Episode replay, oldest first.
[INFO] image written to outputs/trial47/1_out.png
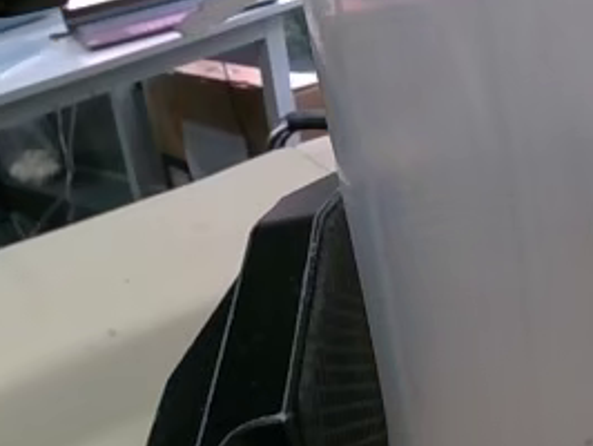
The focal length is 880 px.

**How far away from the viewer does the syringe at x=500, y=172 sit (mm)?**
73 mm.

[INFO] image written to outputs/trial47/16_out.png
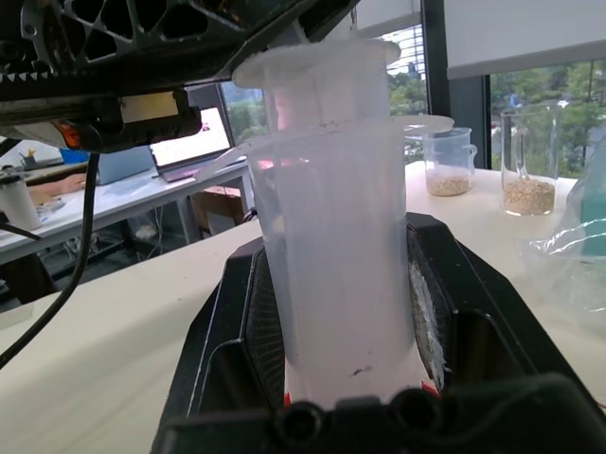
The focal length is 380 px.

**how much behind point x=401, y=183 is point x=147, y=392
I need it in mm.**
191 mm.

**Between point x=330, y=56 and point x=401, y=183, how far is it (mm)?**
29 mm.

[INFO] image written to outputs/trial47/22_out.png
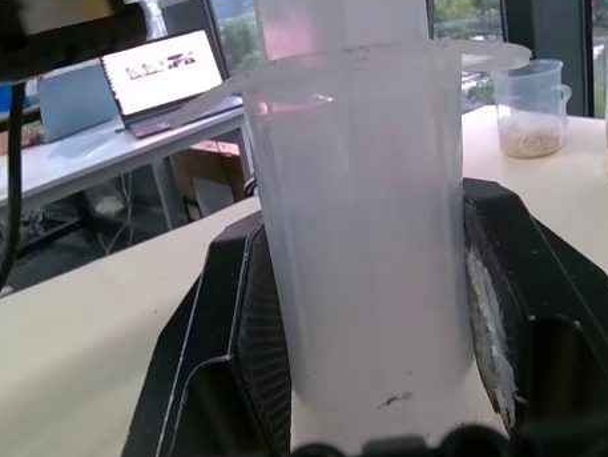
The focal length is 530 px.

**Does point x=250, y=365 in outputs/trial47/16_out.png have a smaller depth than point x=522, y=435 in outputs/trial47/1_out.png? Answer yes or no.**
Yes.

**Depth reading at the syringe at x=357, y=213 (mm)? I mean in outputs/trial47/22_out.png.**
74 mm.

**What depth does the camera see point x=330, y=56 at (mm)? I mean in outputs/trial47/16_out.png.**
69 mm.

